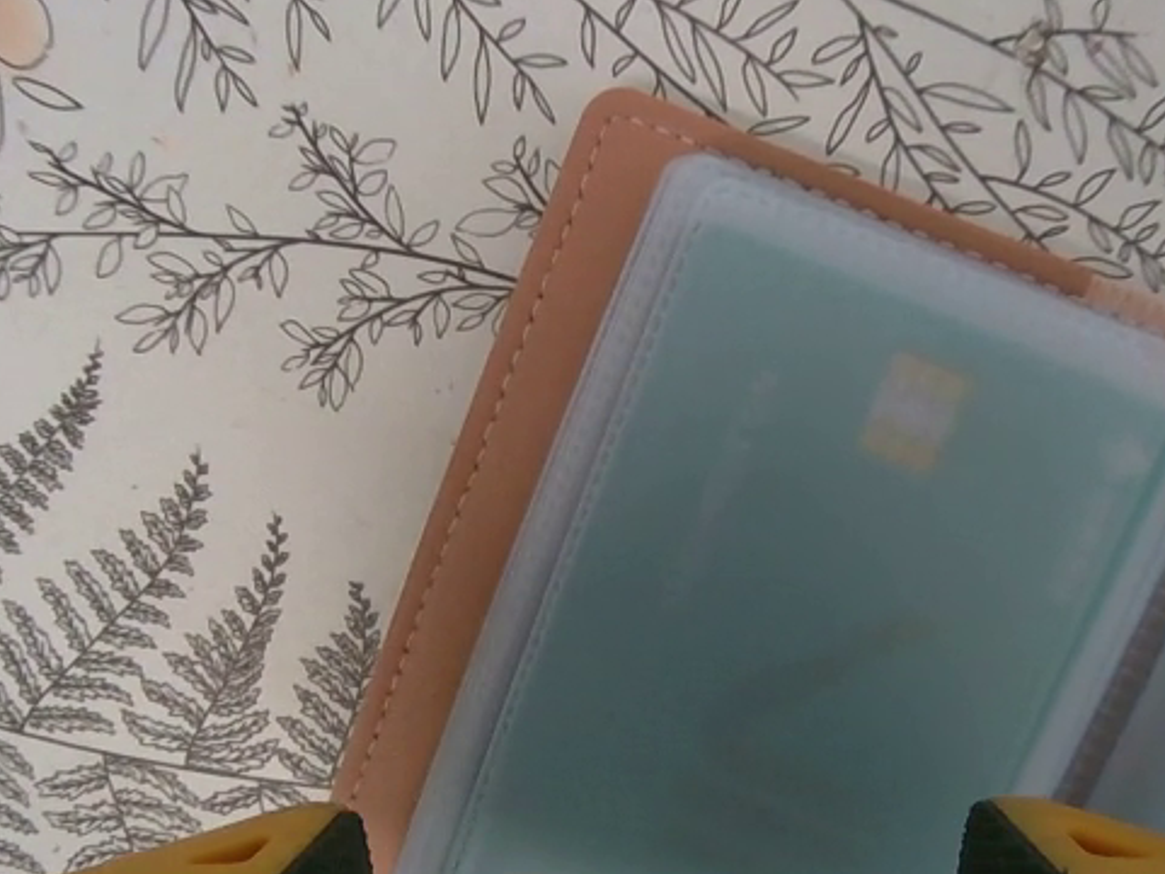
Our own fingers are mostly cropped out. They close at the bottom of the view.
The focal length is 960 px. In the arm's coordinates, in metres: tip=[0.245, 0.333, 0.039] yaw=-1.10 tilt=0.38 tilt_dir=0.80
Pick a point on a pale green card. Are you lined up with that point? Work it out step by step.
Pale green card: at (853, 625)
Where the gripper would land: (682, 792)
Error right in the picture ≈ 0.019 m
Error up in the picture ≈ 0.020 m
Picture right, in the arm's axes = (cos(yaw), sin(yaw)) = (cos(-1.10), sin(-1.10)) = (0.454, -0.891)
Picture up, in the arm's axes = (-sin(yaw), cos(yaw)) = (0.891, 0.454)
Move = error right * picture right + error up * picture up = 0.019 * (0.454, -0.891) + 0.020 * (0.891, 0.454) = (0.026, -0.008) m
Goal = tip + move = (0.245, 0.333) + (0.026, -0.008) = (0.271, 0.325) m
Distance to move = sqrt(0.026^2 + (-0.008)^2) = 0.027 m
Lined up (within 0.02 m)? 0.027 >= 0.02, so no
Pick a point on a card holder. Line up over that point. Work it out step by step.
Card holder: at (490, 456)
Where the gripper would land: (682, 792)
Error right in the picture ≈ -0.023 m
Error up in the picture ≈ 0.037 m
Picture right, in the arm's axes = (cos(yaw), sin(yaw)) = (cos(-1.10), sin(-1.10)) = (0.454, -0.891)
Picture up, in the arm's axes = (-sin(yaw), cos(yaw)) = (0.891, 0.454)
Move = error right * picture right + error up * picture up = -0.023 * (0.454, -0.891) + 0.037 * (0.891, 0.454) = (0.023, 0.037) m
Goal = tip + move = (0.245, 0.333) + (0.023, 0.037) = (0.268, 0.370) m
Distance to move = sqrt(0.023^2 + 0.037^2) = 0.044 m
Lined up already (within 0.02 m)? 0.044 >= 0.02, so no
